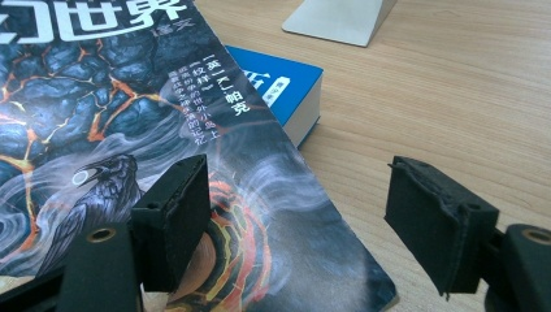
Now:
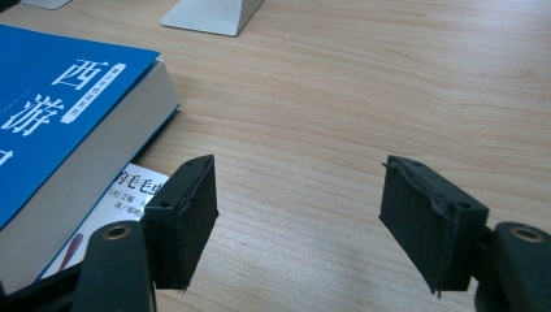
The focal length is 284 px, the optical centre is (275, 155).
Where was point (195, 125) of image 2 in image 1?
[336, 140]
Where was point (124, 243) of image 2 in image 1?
on the gripper
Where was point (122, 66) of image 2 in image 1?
[287, 81]
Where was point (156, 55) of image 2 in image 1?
[320, 69]
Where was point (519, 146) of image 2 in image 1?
out of view
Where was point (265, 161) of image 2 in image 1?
hidden
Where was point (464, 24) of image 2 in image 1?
out of view
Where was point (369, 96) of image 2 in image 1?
[539, 126]
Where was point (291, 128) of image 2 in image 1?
[446, 154]
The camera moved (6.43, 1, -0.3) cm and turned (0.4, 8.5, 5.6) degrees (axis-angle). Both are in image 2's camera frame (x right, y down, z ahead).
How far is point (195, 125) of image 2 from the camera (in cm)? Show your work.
In image 1: (336, 140)
Lens distortion: small
Without the rotation = (336, 140) rotated by (-0.4, -8.5, -5.6) degrees = (291, 139)
Parallax in x = 291 − 195 = 96 px
Pixels from centre = 291 − 275 = 16 px
Depth = (focal length × move right − pixels from centre × move ahead) / parallax = (284 × 6.43 − 16 × (-0.3)) / 96 = (1826.12 − (-4.8)) / 96 = 1830.92 / 96 = 19.1 cm
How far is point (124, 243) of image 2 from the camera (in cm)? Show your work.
In image 1: it moves with the camera, so can't triangulate
Depth ≈ 5.8 cm
